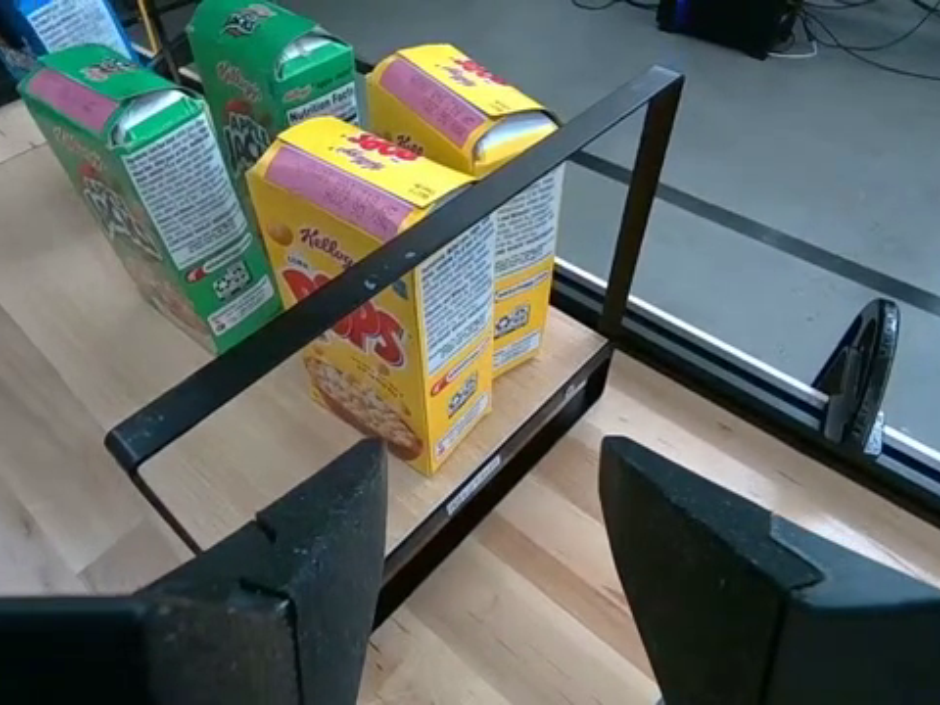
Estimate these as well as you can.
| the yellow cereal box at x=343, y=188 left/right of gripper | Left |
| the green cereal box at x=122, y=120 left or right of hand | Left |
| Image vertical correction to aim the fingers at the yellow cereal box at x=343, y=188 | Up |
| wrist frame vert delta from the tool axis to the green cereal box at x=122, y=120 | Up 0.054 metres |
